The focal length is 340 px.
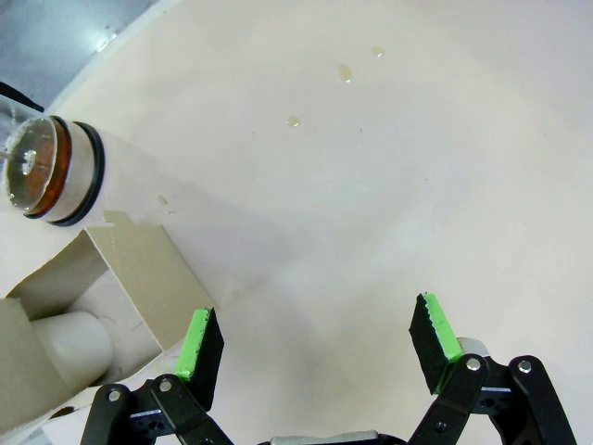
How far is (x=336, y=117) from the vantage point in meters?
0.26

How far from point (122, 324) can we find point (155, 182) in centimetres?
12.2

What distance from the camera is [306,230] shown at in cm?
25.2

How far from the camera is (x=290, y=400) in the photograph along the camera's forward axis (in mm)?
235

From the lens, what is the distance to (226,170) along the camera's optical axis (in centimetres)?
26.1

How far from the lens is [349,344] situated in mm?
239

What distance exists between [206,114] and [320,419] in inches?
10.44

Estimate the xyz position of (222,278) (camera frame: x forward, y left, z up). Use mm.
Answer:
(250, 50, -37)

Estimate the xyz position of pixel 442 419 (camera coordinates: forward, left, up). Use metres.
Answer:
(0.068, -0.038, -0.047)

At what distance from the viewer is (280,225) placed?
25.3cm

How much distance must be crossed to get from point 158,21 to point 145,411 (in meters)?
0.35

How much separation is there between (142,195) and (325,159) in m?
0.15

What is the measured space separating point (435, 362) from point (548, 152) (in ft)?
0.91

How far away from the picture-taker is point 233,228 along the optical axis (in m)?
0.26

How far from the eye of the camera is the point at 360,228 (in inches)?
9.86

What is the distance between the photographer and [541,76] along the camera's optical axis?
26.3cm

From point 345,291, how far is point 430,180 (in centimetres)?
11.3

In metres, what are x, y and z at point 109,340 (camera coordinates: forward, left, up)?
(0.254, 0.156, -0.097)
